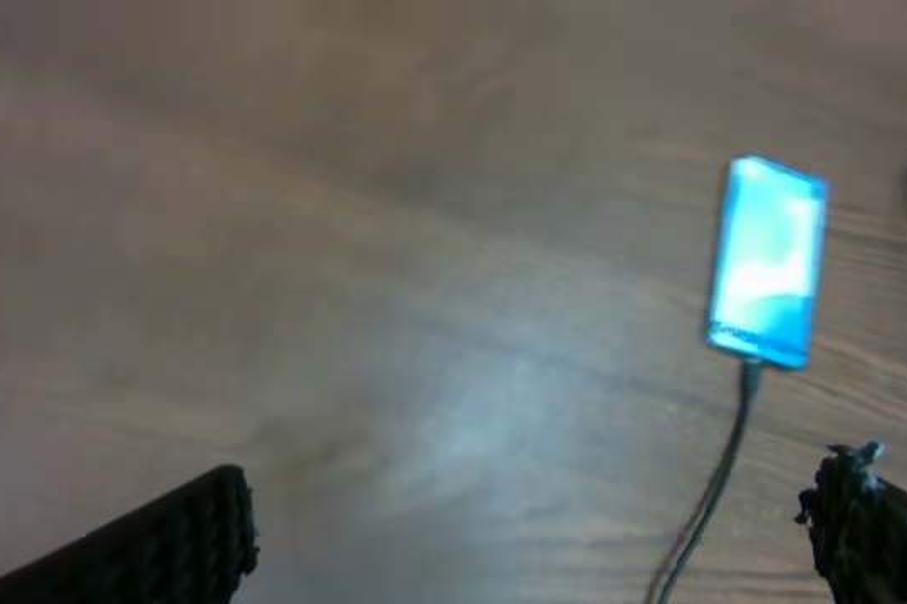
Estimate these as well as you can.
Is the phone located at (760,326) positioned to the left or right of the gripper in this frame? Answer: Right.
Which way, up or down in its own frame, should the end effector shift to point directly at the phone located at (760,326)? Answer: Down.
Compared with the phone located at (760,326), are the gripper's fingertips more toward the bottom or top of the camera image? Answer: Bottom.
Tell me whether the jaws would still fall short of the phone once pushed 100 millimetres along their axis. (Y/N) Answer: Y.
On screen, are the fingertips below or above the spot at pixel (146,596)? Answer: Above.
